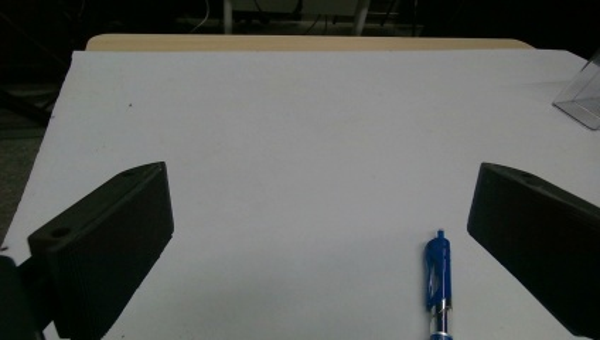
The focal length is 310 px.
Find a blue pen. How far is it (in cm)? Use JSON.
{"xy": [437, 245], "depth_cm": 20.3}
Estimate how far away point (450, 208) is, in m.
0.243
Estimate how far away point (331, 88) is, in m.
0.348
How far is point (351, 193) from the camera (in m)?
0.237
